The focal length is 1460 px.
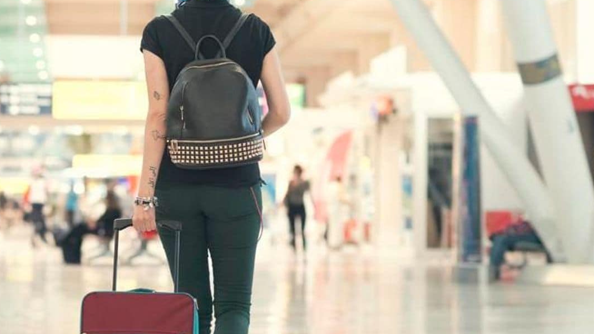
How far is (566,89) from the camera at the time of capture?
16398 mm

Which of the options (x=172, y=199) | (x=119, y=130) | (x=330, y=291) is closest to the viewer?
(x=172, y=199)

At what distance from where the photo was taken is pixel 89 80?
1435 inches

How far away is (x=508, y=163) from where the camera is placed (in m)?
17.9

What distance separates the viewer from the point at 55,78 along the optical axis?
152 ft

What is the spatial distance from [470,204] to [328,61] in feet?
110

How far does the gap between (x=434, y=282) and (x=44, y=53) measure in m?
25.6

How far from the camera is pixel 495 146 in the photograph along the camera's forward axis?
18.0 metres

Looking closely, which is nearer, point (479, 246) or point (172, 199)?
point (172, 199)

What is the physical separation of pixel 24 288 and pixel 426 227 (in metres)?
14.5

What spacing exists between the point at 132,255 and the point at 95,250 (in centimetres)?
874

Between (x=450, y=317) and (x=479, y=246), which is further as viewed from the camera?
(x=479, y=246)

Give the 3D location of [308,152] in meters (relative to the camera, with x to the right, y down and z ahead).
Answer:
(0.37, -0.45, 45.45)

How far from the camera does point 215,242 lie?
4.48 metres

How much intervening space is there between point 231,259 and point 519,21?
12.1m

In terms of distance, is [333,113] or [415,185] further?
[333,113]

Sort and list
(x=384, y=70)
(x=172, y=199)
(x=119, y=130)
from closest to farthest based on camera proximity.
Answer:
(x=172, y=199), (x=384, y=70), (x=119, y=130)

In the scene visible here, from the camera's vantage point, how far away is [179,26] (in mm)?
4536

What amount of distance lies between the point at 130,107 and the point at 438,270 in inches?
611

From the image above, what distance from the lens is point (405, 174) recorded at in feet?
107

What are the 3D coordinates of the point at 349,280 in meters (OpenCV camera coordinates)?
(0.66, 1.42, 18.33)

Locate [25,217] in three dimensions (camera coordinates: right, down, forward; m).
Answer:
(-9.80, 1.83, 52.11)

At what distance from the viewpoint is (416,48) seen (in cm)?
3783
